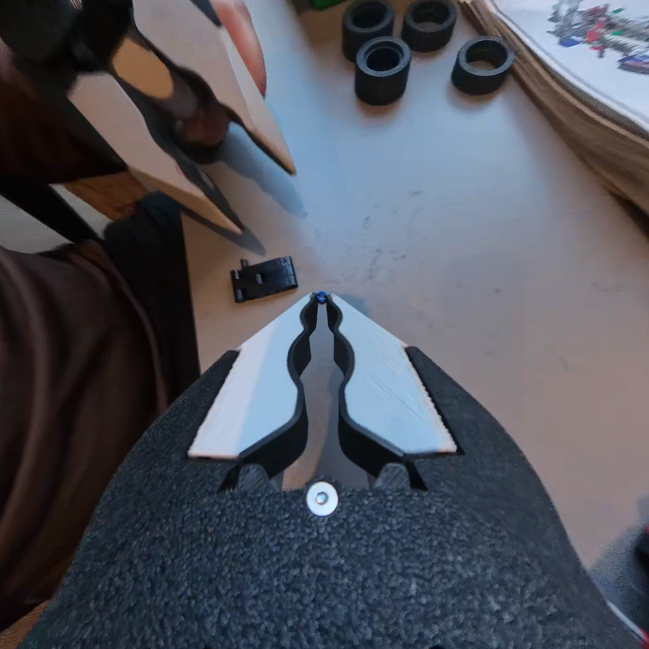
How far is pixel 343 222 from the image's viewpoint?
0.208 meters

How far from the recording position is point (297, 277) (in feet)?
0.662

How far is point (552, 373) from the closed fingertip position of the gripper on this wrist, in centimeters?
14.8

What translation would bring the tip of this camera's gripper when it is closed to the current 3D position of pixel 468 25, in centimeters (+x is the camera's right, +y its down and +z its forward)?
(12.6, -24.7, 8.5)

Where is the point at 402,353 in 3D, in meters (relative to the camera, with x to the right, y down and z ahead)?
(0.027, 0.010, 0.095)

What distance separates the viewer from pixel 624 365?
0.163 metres

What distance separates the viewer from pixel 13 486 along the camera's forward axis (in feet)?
0.589

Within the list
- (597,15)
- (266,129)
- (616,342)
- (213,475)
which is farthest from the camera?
(597,15)

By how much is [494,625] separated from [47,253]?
17.98 inches

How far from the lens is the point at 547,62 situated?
0.193m

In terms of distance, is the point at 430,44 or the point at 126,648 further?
the point at 430,44

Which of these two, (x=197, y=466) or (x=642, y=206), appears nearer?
(x=197, y=466)

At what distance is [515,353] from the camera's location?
0.172 m

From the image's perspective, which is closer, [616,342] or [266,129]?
[266,129]

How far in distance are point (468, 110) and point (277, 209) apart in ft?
0.565

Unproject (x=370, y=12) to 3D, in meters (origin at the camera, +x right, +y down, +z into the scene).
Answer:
(0.039, -0.264, 0.230)

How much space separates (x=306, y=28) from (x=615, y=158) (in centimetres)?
28.1

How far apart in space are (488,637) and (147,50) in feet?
0.811

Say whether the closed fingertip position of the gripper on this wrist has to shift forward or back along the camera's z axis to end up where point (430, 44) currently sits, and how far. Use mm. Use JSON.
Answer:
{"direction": "forward", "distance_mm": 78}

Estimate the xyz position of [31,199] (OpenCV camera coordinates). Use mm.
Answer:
(-395, -169, 368)

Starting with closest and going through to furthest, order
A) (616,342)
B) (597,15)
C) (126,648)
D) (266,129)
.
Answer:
1. (126,648)
2. (266,129)
3. (616,342)
4. (597,15)

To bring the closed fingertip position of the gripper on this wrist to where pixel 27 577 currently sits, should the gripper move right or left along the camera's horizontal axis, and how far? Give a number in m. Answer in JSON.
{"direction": "left", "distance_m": 0.225}

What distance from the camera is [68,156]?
0.829 ft

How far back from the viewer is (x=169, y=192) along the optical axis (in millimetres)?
146

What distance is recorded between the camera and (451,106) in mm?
221

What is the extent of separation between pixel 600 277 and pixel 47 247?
1.404 metres

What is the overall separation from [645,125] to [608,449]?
0.622ft
